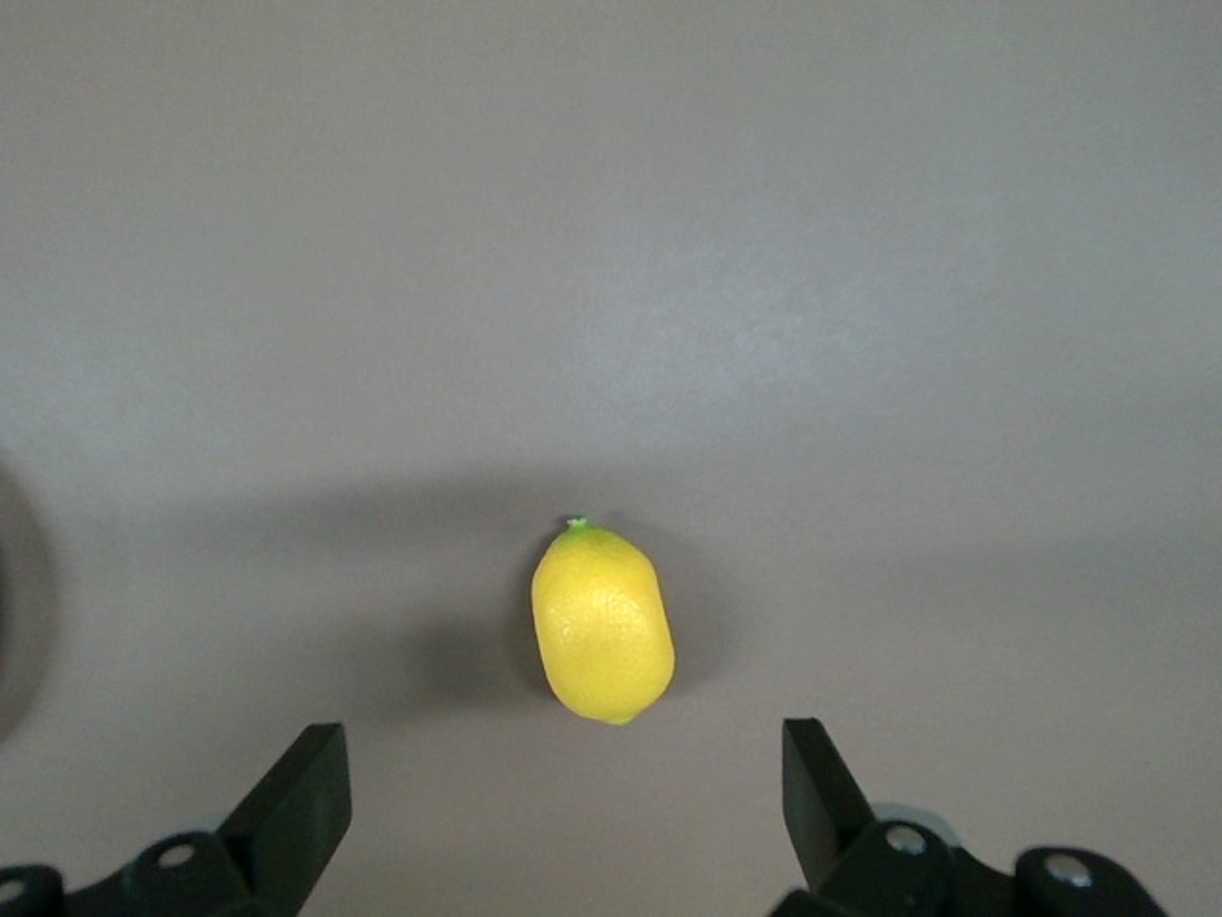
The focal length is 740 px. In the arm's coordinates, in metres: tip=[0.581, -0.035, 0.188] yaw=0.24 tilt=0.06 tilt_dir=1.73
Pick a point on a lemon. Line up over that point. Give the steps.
Lemon: at (596, 597)
Where the gripper would land: (584, 590)
Gap right in the image ≈ 0.006 m
Gap up in the image ≈ -0.002 m
Image right, in the arm's axes = (cos(yaw), sin(yaw)) = (cos(0.24), sin(0.24)) = (0.971, 0.238)
Image up, in the arm's axes = (-sin(yaw), cos(yaw)) = (-0.238, 0.971)
Move = gap right × image right + gap up × image up = 0.006 × (0.971, 0.238) + (-0.002) × (-0.238, 0.971) = (0.006, -0.001) m
Goal = tip + move = (0.581, -0.035) + (0.006, -0.001) = (0.587, -0.036) m
Length of the move = √(0.006² + (-0.001)²) = 0.006 m
Already lined up (within 0.02 m)? 0.006 < 0.02, so yes
